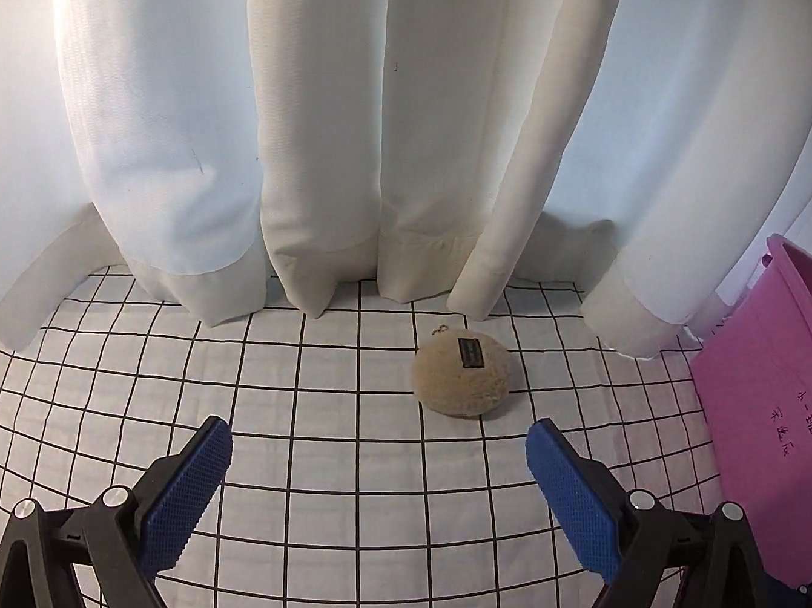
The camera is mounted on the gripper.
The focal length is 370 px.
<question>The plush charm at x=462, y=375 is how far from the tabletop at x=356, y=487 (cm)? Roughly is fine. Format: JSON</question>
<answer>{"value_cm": 11}</answer>
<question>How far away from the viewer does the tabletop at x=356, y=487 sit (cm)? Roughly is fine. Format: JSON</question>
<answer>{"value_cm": 24}</answer>
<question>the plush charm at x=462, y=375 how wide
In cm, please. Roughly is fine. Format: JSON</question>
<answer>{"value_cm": 7}</answer>
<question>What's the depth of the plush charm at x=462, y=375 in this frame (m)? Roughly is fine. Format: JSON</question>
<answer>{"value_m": 0.25}</answer>
